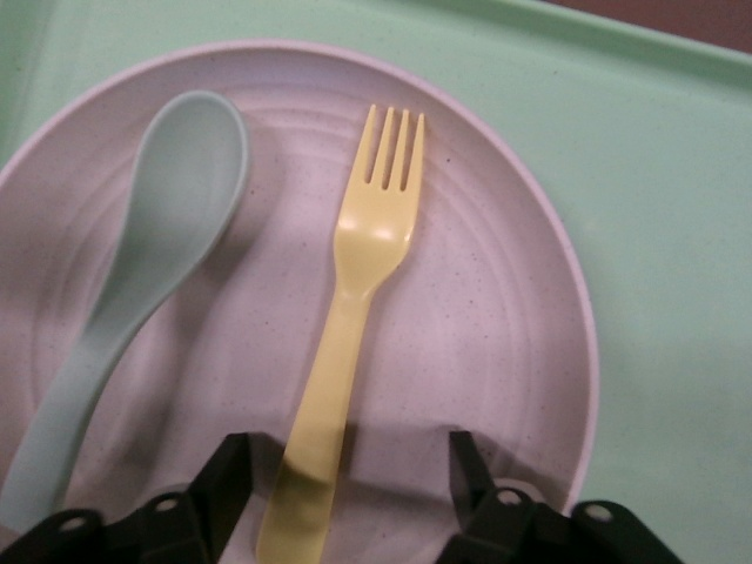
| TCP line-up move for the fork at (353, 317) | right by 0 cm; up by 5 cm |
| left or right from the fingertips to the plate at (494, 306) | right |
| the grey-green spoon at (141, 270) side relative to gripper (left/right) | left |
